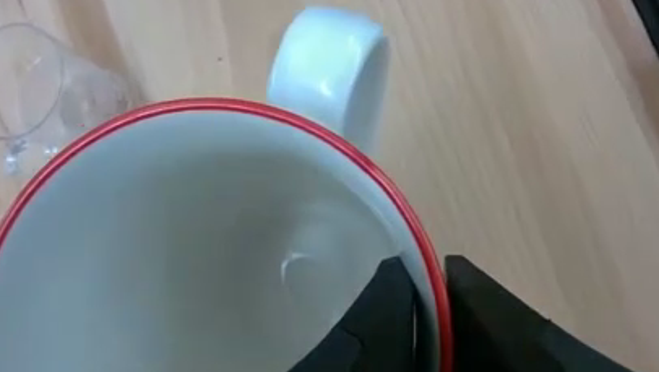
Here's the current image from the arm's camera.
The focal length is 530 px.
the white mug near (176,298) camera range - 13.4 cm.
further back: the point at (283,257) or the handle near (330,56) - The point at (283,257).
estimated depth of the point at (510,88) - 22.0 cm.
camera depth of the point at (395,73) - 23.1 cm.
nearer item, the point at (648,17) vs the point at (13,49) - The point at (648,17).
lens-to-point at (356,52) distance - 9.8 cm.
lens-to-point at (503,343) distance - 6.6 cm.
